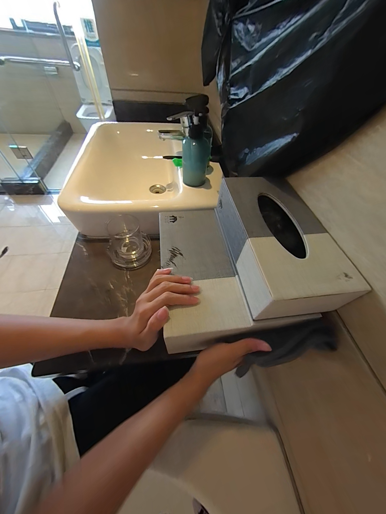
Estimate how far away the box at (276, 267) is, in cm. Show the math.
Edges: (263, 177), (311, 314)
Physical size ≈ 23.8 cm
Size in the image = √((311 - 263)² + (314 - 177)²) = 145 px
Focal length ≈ 180 px
Depth = focal length × physical size / size in the image = 180 × 23.8 / 145 = 29.5 cm
